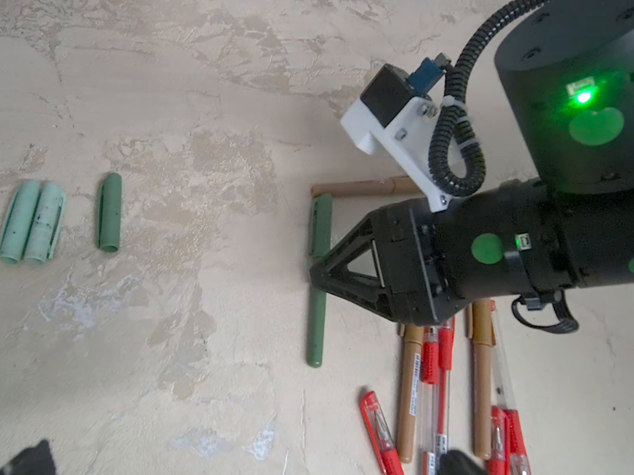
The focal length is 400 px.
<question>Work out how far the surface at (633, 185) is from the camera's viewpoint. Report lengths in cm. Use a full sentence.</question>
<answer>The surface at (633, 185) sits 18.2 cm from the camera.</answer>
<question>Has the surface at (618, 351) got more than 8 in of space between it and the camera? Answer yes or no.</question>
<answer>yes</answer>
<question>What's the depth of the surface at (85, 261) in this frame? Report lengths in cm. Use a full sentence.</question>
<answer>The surface at (85, 261) is at a depth of 25.8 cm.</answer>
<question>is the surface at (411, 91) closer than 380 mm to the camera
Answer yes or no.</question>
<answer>yes</answer>
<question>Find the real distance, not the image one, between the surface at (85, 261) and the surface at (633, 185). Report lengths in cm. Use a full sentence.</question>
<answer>distance from the surface at (85, 261) to the surface at (633, 185) is roughly 29.8 cm</answer>
